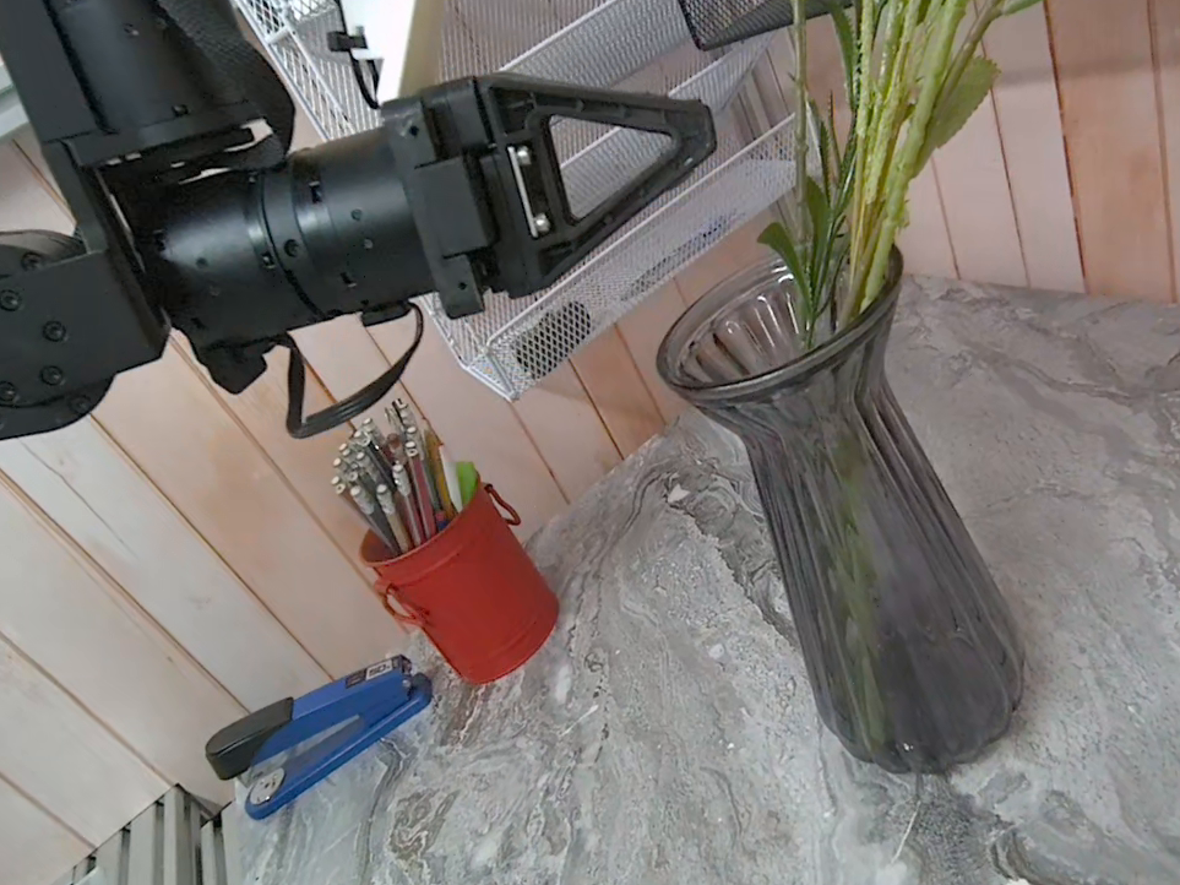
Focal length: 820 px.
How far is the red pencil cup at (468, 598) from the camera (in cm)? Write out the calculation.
Physical size ≈ 11.2 cm
Opposite edges: (438, 532), (503, 675)
Size in the image = √((503 − 438)² + (675 − 532)²) = 157 px
Depth = focal length × physical size / size in the image = 820 × 11.2 / 157 = 58.5 cm
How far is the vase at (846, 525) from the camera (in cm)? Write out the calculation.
Physical size ≈ 22.4 cm
Opposite edges: (759, 264), (928, 771)
Size in the image = √((928 − 759)² + (771 − 264)²) = 534 px
Depth = focal length × physical size / size in the image = 820 × 22.4 / 534 = 34.4 cm
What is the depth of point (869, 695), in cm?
36.1
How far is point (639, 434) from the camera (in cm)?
81.4
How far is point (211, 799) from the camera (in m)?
0.693
